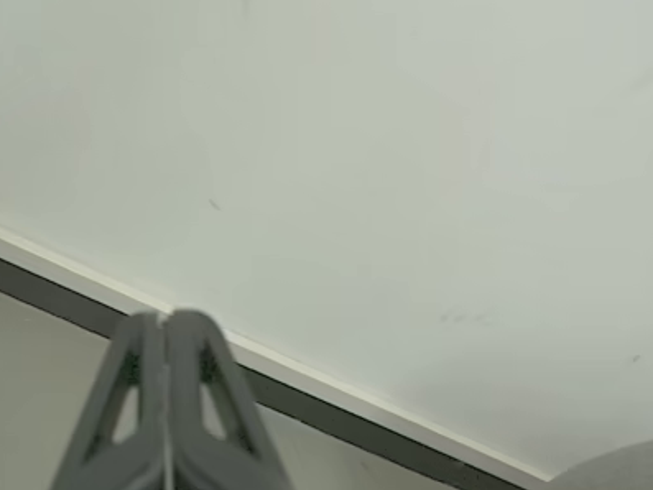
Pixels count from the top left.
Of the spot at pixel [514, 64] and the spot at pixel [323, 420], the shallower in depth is the spot at pixel [514, 64].
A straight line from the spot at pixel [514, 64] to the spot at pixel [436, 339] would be 11.9 inches long.
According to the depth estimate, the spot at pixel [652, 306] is 35.1 inches from the camera.
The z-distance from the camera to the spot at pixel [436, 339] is 34.7 inches.
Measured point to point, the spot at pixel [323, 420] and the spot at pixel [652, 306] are 14.0 inches apart.
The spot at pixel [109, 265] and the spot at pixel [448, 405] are 16.4 inches apart.
